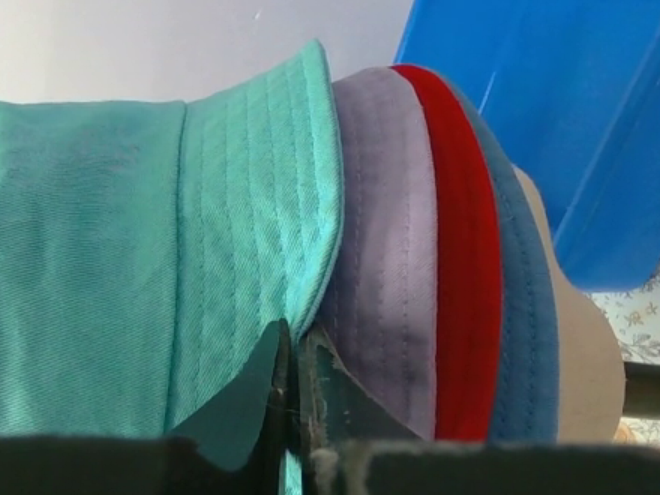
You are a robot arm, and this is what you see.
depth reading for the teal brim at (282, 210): 15.0 cm
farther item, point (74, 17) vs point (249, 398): Point (74, 17)
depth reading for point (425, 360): 13.9 cm
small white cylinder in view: False
